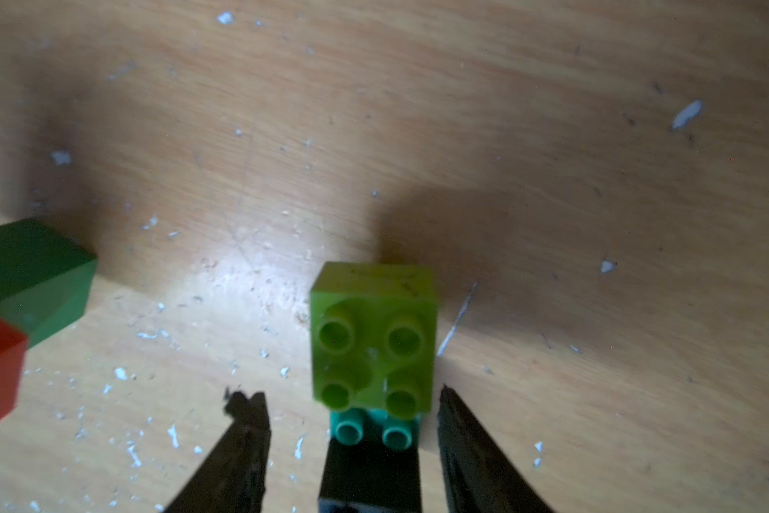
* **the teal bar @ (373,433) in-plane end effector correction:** 0.3 in right / 0.7 in down
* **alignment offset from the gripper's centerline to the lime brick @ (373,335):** 0.2 in right / 1.2 in up
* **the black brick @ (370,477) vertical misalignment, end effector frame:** 0.8 in down
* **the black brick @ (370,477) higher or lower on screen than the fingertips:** lower
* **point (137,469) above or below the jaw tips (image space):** below
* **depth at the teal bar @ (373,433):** 4.2 in
